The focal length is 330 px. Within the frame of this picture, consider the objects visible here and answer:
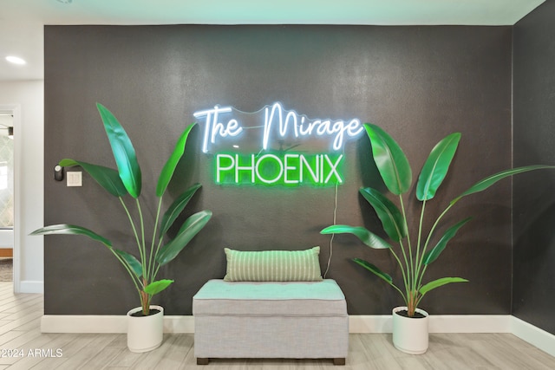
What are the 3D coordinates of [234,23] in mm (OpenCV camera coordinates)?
(-362, -1361, 2797)

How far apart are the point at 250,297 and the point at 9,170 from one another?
21.2ft

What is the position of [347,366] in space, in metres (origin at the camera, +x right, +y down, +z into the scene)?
(0.46, 1.19, 2.18)

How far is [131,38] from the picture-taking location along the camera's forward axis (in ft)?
9.14

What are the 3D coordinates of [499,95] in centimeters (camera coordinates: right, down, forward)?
(186, -75, 278)

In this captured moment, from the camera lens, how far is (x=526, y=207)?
2.60 m

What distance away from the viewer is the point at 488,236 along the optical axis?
2748 millimetres

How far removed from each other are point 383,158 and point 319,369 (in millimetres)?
1498

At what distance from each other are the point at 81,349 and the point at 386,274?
2.31 metres

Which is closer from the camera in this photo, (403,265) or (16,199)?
(403,265)

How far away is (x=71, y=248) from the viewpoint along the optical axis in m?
2.75

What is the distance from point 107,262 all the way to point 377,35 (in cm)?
295

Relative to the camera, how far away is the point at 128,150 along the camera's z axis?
237 cm

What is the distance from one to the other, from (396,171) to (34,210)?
4053 millimetres

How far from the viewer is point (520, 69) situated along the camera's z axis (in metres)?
2.69

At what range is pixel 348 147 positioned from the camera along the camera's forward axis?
2766mm

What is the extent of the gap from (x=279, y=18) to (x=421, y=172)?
5.52 ft

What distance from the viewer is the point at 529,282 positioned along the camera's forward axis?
2.57 metres

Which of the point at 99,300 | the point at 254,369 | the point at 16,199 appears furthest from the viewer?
the point at 16,199

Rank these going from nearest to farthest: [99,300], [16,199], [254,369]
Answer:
[254,369], [99,300], [16,199]

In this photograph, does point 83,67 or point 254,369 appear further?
point 83,67

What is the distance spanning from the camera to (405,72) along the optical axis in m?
2.79

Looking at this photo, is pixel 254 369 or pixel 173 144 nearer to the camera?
pixel 254 369
